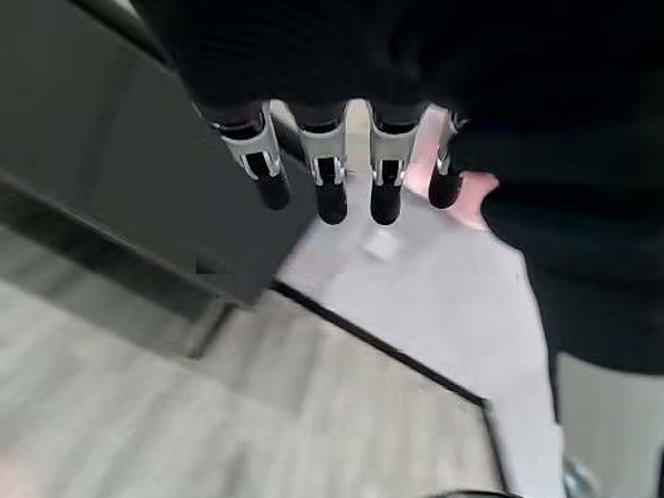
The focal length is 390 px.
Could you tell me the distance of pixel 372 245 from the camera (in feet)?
3.862

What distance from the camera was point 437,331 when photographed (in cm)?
131.1

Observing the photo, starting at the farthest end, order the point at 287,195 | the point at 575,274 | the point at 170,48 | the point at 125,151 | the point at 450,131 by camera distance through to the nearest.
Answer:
the point at 125,151, the point at 287,195, the point at 450,131, the point at 170,48, the point at 575,274

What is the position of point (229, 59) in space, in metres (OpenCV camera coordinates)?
(-0.019, -0.035, 0.079)

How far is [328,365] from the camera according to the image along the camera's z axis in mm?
1153

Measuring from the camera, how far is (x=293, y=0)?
0.063m

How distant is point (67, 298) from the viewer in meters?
0.856

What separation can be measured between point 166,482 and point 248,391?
259 millimetres

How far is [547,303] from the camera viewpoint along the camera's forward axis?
6.2 cm

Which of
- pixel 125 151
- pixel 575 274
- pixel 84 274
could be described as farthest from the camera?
pixel 84 274

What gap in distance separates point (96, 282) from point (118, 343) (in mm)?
168

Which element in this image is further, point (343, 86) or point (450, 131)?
point (450, 131)

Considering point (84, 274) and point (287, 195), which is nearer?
point (287, 195)

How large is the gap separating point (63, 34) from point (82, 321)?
0.517m

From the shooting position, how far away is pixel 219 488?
733 millimetres

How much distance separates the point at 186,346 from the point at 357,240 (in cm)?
54.1

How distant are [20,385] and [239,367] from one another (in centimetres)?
40.4

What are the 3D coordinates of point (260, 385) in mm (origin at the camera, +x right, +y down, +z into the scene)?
(-172, 335, 959)

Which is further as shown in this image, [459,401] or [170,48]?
[459,401]

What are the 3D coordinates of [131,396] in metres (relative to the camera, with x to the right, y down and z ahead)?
(-0.382, 0.285, 0.775)

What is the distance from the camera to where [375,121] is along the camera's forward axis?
0.434 feet

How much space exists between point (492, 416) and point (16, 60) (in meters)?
1.517

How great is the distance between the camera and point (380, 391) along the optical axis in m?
1.204
